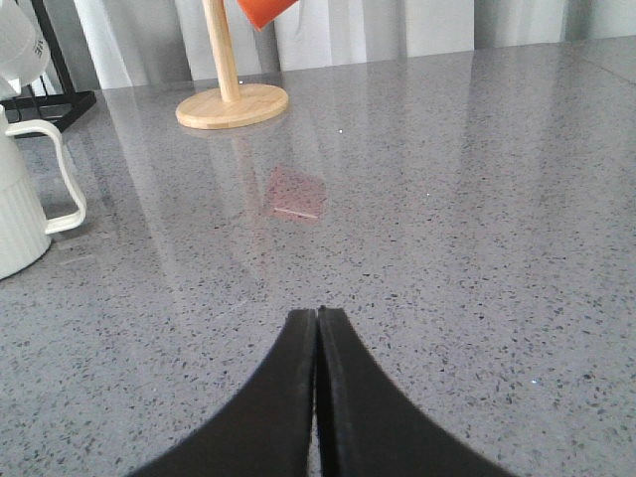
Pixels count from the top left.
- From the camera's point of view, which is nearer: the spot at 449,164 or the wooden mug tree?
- Of the spot at 449,164 and the wooden mug tree, the lower depth value goes to the spot at 449,164.
